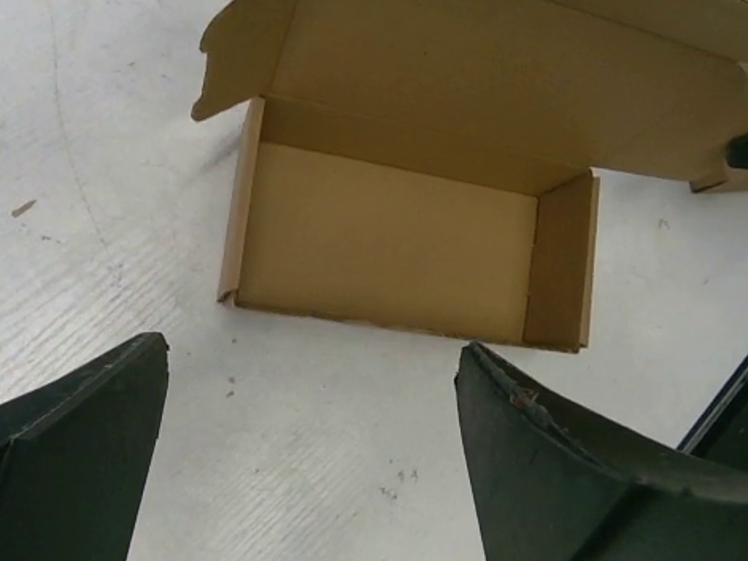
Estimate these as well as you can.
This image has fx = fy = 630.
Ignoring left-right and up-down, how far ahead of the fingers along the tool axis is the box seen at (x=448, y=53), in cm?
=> 13.2
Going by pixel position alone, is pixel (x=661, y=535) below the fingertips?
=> yes
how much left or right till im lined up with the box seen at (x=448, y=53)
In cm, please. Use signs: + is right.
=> +4.7
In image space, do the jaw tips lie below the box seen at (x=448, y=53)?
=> yes
